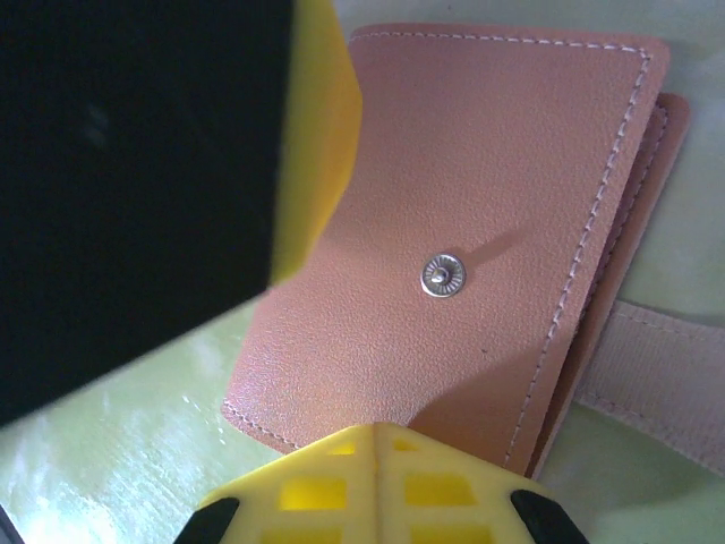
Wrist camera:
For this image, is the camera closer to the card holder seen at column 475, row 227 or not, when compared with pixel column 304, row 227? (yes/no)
No.

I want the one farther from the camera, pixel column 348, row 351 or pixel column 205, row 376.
pixel column 205, row 376

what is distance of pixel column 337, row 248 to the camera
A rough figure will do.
About 0.10 m.

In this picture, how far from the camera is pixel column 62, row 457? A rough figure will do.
Around 0.17 m.

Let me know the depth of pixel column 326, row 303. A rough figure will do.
Depth: 0.10 m.

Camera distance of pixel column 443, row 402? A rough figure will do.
Close to 0.09 m.

